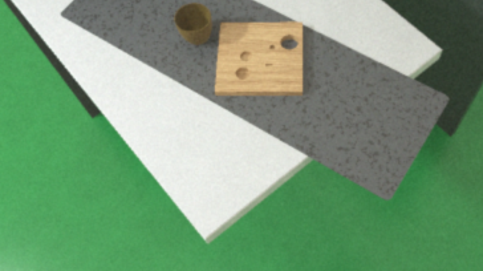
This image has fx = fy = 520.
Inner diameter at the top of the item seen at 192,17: 6.0 centimeters
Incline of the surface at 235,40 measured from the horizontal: 0°
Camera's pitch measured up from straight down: 28°
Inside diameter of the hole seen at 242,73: 2.5 centimeters
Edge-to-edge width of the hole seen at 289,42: 3.2 centimeters
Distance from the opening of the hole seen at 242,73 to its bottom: 1.0 centimeters
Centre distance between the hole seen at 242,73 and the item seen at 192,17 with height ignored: 12.4 centimeters
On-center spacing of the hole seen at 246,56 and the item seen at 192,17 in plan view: 10.5 centimeters
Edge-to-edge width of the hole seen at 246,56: 2.1 centimeters
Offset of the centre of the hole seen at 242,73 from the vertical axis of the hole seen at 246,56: 3.5 centimeters
